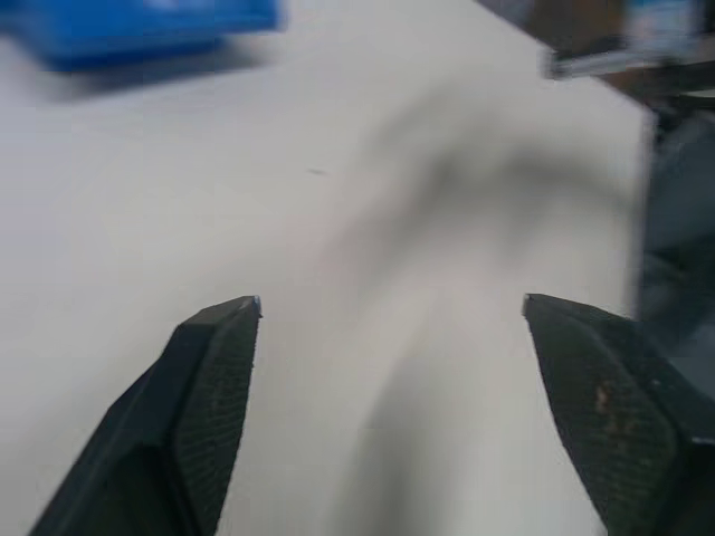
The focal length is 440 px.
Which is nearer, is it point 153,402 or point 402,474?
point 153,402

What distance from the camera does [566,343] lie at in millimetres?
83

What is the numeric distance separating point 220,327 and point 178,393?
0.018m

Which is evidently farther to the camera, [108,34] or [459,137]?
[459,137]

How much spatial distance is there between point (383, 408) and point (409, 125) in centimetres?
18.8

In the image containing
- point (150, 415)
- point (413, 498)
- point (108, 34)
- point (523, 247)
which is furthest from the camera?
point (523, 247)

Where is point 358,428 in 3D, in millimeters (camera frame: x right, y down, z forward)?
(0, 48, 132)

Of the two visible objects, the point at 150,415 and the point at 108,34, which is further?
the point at 108,34

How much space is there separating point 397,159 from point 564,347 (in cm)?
17.6

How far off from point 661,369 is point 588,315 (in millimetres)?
17

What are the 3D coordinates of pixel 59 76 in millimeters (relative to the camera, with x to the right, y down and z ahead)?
(-122, -79, 178)

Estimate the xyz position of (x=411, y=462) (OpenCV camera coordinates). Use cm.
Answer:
(1.6, 5.8, 13.2)

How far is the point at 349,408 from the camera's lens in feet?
0.442

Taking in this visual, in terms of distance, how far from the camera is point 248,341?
0.092m

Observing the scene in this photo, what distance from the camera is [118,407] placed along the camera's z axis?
62mm

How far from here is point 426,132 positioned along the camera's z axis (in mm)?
273

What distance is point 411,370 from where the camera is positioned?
0.154 m

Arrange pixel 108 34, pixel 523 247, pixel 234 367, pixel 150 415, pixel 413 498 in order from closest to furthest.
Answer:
pixel 150 415 → pixel 234 367 → pixel 413 498 → pixel 108 34 → pixel 523 247

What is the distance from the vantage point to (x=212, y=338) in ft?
0.244

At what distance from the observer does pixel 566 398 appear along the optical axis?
82 mm

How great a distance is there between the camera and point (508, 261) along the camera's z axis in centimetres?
22.1
